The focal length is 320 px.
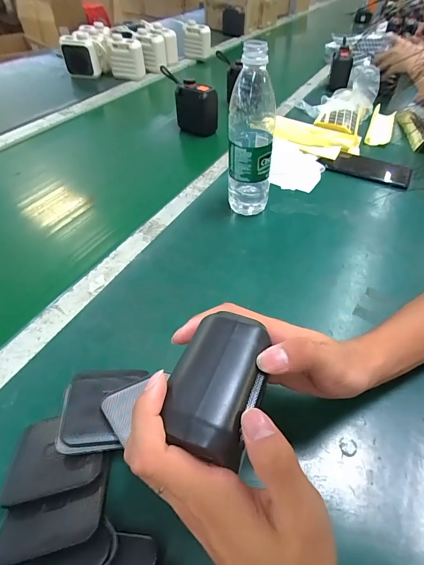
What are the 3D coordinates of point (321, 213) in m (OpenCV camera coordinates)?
(0.181, -0.113, 0.514)

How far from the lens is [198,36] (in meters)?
1.046

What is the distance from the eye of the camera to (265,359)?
0.664 feet

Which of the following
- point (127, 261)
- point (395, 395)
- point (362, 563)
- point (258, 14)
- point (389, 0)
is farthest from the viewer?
point (389, 0)

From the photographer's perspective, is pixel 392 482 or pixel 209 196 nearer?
pixel 392 482

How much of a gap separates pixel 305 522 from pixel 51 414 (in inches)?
10.20

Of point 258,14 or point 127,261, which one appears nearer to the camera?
point 127,261

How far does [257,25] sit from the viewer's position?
4.625 feet

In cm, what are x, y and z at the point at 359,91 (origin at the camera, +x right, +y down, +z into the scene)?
(34.5, -44.4, 71.4)

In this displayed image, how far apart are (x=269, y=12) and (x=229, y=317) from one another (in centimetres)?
166.3

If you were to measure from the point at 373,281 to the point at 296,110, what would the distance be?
1.862ft

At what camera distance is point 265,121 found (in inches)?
26.80

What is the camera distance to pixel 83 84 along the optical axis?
93.7 centimetres

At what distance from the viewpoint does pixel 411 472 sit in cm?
26.3

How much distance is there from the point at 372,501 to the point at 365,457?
32mm

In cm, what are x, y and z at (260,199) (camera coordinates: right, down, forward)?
(8.0, -13.2, 50.8)

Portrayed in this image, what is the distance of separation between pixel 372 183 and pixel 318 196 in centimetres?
11.1

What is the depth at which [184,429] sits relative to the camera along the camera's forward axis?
17.9cm

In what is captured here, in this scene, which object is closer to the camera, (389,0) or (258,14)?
(258,14)

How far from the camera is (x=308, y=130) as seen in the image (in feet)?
2.167

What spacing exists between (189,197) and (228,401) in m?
0.429

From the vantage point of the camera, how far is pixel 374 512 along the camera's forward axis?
0.833 feet

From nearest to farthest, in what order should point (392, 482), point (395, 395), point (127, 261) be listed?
point (392, 482), point (395, 395), point (127, 261)
